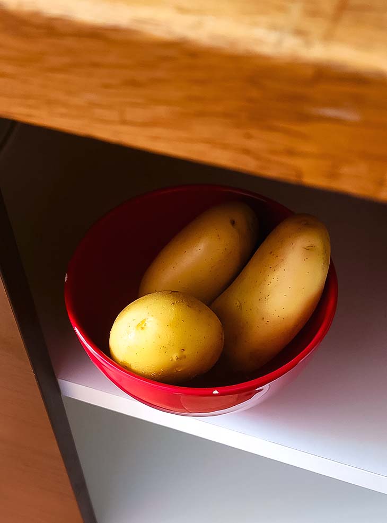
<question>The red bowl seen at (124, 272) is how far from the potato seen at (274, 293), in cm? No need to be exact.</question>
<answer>14</answer>
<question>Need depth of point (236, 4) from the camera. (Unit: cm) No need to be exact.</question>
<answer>36</answer>
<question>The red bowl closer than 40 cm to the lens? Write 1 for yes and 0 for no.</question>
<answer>0</answer>
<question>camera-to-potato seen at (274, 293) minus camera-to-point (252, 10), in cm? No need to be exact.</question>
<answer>16</answer>
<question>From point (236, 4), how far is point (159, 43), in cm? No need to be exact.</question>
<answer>4</answer>
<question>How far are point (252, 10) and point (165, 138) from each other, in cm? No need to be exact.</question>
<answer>7</answer>
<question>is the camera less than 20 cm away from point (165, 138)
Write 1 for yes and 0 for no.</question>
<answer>0</answer>
